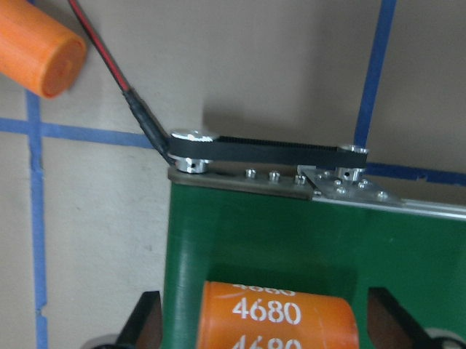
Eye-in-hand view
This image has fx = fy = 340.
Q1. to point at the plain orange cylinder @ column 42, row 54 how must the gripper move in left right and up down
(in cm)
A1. left 12.4 cm and up 12.3 cm

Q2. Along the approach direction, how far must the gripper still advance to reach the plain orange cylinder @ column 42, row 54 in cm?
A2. 4.7 cm

